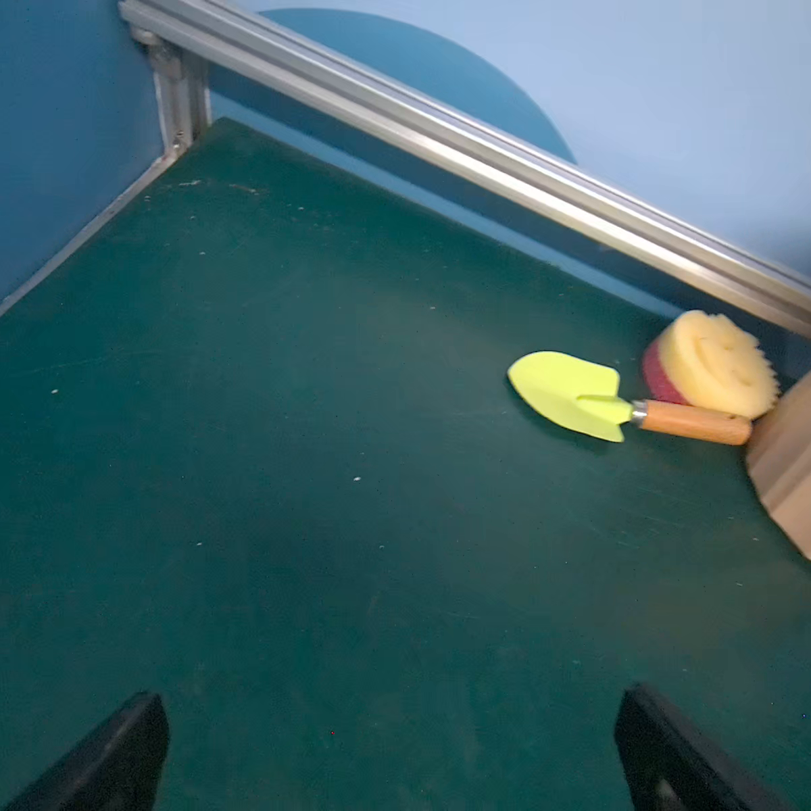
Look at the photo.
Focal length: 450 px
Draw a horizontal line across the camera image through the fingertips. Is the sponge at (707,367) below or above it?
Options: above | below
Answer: above
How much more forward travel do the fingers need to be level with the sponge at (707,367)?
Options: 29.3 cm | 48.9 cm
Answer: 29.3 cm
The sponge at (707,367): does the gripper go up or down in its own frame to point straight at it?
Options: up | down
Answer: down
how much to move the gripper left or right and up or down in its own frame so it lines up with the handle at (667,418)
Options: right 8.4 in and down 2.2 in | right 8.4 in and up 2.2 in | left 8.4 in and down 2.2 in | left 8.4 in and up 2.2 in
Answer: right 8.4 in and down 2.2 in
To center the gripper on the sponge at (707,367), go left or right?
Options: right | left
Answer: right
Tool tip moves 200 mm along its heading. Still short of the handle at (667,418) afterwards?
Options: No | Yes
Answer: Yes
